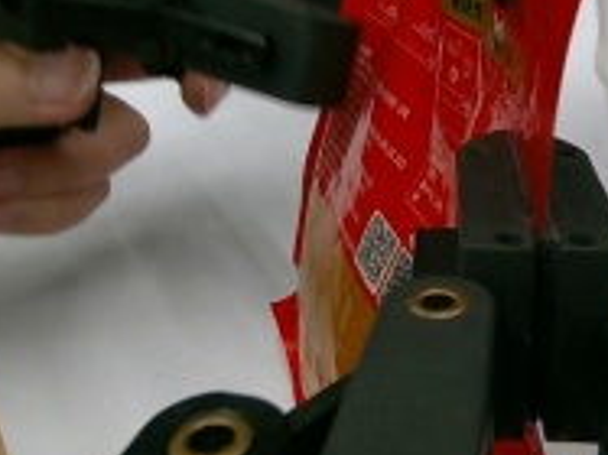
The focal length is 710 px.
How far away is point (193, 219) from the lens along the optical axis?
305mm

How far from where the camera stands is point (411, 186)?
15.0cm

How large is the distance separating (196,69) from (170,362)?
0.110 meters

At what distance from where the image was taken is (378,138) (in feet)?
0.533

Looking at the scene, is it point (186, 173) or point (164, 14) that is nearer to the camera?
point (164, 14)

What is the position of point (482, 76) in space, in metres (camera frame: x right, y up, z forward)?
(0.029, 0.025, 0.112)

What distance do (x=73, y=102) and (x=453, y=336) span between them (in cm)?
15.3

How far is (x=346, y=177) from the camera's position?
0.177 metres

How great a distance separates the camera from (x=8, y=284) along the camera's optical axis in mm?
308

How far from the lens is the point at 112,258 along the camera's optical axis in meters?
0.301

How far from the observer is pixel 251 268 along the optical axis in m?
0.272

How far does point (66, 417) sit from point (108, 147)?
0.086m

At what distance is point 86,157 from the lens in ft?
0.735

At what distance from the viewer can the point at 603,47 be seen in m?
0.216

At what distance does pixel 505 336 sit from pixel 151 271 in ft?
0.732

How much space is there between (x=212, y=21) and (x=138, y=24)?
0.017 meters

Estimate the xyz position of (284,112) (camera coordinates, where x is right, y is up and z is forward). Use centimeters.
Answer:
(-0.8, 5.6, 35.1)

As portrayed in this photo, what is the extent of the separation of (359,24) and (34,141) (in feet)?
0.356

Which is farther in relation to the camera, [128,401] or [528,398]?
[128,401]

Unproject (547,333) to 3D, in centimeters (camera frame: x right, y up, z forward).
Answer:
(2.8, -1.2, 7.8)

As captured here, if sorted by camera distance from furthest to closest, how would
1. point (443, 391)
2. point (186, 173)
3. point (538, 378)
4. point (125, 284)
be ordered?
1. point (186, 173)
2. point (125, 284)
3. point (538, 378)
4. point (443, 391)

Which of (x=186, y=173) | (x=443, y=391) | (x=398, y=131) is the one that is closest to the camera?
(x=443, y=391)

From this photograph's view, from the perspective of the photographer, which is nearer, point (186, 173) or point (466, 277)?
point (466, 277)
